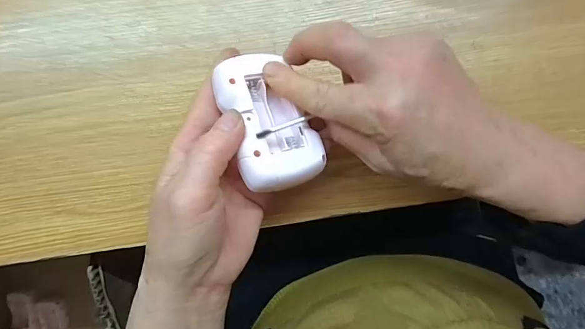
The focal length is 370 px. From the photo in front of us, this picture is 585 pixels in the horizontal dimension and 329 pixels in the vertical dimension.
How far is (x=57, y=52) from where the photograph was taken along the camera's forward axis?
28.3 cm

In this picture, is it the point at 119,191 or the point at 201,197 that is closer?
the point at 201,197

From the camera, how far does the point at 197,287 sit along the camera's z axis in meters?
0.22

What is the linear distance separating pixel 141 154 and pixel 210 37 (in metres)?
0.10

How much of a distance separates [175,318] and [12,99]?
211 mm

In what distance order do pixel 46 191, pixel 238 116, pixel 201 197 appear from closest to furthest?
pixel 201 197 < pixel 238 116 < pixel 46 191

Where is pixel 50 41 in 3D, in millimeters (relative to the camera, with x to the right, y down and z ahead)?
(-182, -92, 282)

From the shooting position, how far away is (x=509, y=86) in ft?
0.98

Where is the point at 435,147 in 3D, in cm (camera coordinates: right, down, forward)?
(7.4, -0.9, 19.4)

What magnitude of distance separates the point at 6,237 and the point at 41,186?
0.05 meters

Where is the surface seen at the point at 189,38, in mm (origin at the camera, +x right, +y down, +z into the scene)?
(-79, -96, 286)

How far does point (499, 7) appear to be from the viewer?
29.2 centimetres

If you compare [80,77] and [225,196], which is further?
[80,77]

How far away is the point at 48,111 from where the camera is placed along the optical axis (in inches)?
11.20

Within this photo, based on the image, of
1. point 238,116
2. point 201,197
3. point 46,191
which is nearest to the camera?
point 201,197

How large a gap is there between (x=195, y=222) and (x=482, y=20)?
26.5 cm

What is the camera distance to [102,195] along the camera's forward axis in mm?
282

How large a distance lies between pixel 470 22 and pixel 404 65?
14.9cm

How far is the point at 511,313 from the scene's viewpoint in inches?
13.04

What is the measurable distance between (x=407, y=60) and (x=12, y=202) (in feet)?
0.96

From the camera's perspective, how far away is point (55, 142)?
28.4 cm

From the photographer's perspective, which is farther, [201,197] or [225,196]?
[225,196]

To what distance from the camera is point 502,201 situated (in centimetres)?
20.7
